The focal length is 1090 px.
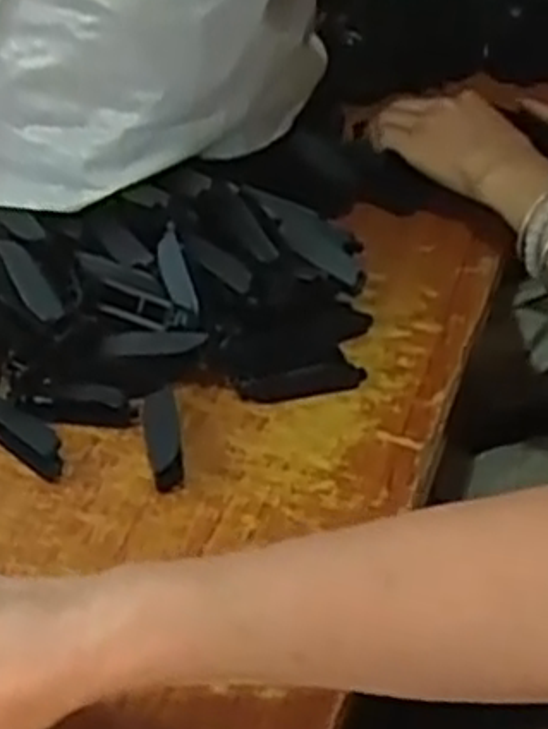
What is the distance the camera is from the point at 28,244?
0.68 meters

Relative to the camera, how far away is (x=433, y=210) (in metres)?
0.79

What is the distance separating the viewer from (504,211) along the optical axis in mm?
747

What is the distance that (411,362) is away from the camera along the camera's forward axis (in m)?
0.66

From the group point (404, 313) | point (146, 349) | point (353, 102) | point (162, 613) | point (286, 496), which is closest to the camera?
point (162, 613)

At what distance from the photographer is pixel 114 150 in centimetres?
66.6

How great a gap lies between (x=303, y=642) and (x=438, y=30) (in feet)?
2.84

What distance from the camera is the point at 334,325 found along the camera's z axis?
2.186ft

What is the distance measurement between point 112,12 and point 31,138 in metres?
0.09

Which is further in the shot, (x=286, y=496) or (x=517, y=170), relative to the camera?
(x=517, y=170)

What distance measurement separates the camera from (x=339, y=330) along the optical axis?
2.185ft

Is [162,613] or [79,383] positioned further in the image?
[79,383]

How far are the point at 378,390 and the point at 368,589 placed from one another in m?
0.28

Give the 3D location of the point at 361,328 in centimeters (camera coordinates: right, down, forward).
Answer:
(5.3, -2.1, 67.8)

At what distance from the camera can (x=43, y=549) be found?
527mm

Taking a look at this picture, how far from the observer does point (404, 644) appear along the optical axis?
1.211 feet

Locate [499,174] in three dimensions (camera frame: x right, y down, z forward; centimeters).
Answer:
(14.5, -12.3, 73.8)

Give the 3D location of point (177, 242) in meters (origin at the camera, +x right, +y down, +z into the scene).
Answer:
(-0.059, -0.073, 0.664)

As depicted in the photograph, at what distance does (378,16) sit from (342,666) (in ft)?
2.94

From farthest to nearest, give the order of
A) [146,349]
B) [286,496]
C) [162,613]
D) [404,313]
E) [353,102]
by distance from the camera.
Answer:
[353,102], [404,313], [146,349], [286,496], [162,613]

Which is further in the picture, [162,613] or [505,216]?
[505,216]

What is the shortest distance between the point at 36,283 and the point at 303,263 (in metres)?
0.16

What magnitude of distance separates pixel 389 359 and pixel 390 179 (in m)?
0.19
